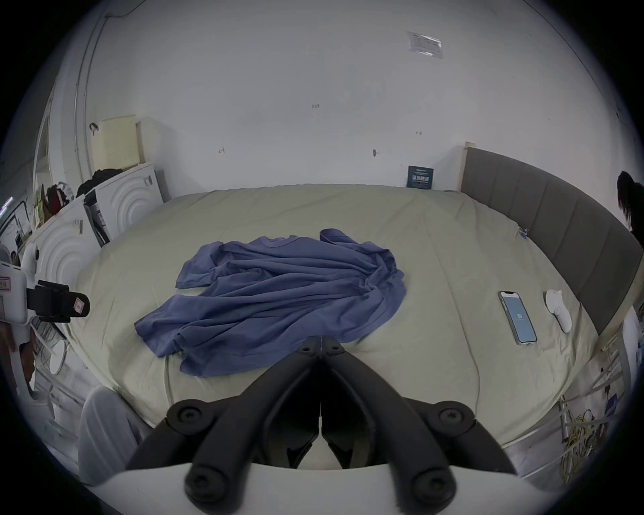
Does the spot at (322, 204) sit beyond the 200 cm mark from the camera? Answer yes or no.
No.
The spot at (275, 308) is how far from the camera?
32.3 cm.
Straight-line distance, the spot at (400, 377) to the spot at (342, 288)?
18.8 cm.
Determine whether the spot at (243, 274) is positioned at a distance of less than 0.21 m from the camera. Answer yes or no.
No.
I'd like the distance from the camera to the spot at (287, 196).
82.5 cm.
